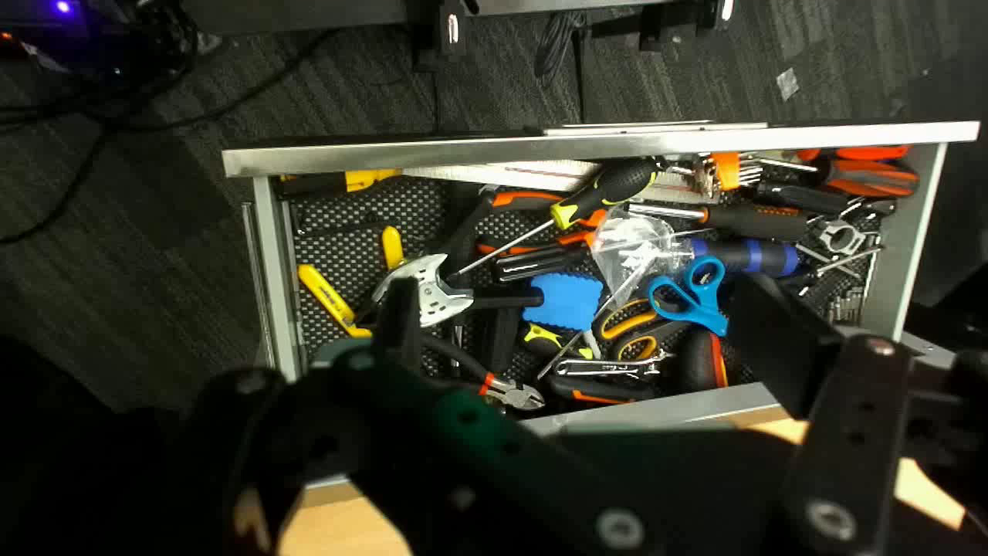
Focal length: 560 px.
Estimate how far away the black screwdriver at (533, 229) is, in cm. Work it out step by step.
Physical span ≈ 20.1 cm
Opposite edges: (447, 279), (657, 159)
Apparent span = √((657 − 447)² + (279 − 159)²) = 242 px
Depth = focal length × physical span / apparent span = 560 × 20.1 / 242 = 46.5 cm
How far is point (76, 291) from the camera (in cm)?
112.7
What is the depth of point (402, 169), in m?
0.41
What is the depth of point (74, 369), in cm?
116.2
